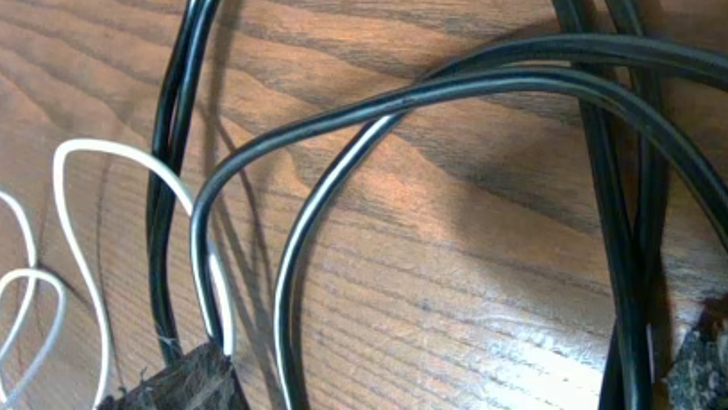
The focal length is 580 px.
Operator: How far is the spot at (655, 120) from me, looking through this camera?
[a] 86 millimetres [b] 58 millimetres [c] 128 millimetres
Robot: a
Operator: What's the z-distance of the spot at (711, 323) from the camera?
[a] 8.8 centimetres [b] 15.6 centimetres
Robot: a
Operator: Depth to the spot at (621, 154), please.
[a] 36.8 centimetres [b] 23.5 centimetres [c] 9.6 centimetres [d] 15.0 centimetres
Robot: c
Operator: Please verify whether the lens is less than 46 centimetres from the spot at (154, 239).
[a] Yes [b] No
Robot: a
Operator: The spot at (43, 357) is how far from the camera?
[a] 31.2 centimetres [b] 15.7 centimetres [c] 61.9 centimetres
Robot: a
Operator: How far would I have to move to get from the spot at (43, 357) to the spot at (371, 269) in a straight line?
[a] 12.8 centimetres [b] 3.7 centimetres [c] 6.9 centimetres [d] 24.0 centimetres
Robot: d
